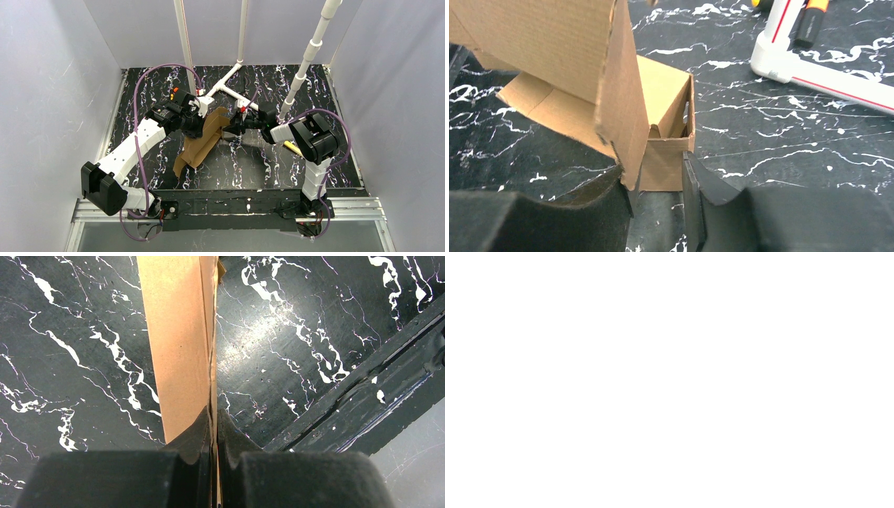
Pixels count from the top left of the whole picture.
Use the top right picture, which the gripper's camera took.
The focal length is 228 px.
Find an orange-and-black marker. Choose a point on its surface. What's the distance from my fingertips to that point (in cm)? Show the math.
Where the fingertips would meet: pixel (659, 155), depth ≈ 14.9 cm
Orange-and-black marker: pixel (811, 16), depth ≈ 32.0 cm
Forward = object depth - fingertip depth = 32.0 - 14.9 = 17.1 cm
Right of the fingertips ≈ 20.6 cm
Down from the fingertips ≈ -17.7 cm
Total distance = √(forward² + right² + down²) = √(17.1² + 20.6² + (-17.7)²) = 32.1 cm
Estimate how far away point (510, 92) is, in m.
0.212
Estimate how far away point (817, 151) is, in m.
0.227
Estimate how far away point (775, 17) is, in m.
0.219
